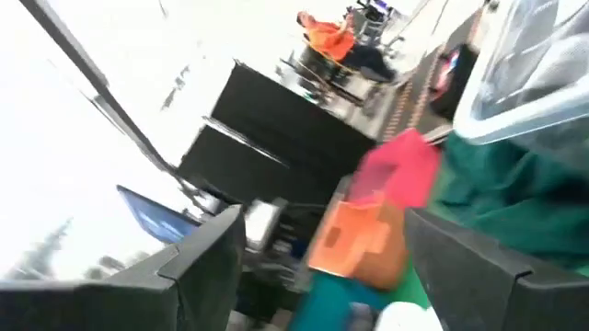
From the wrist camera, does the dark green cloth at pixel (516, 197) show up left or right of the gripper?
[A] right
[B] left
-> A
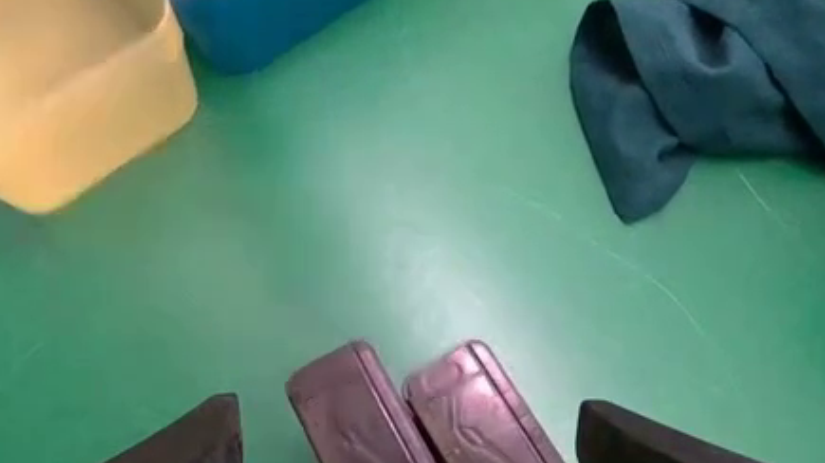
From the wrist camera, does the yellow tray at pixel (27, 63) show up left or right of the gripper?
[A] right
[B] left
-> B
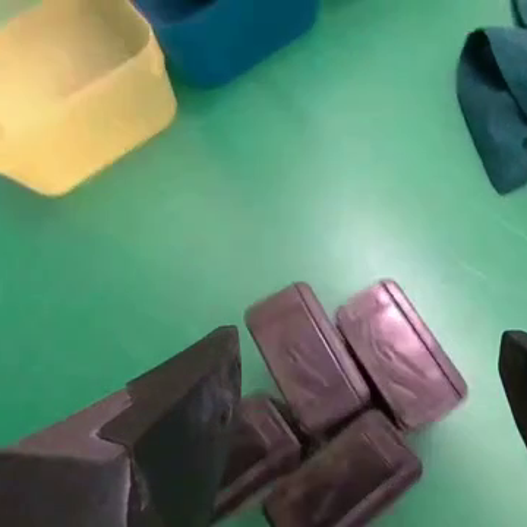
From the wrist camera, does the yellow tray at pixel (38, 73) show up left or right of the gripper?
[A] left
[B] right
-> A
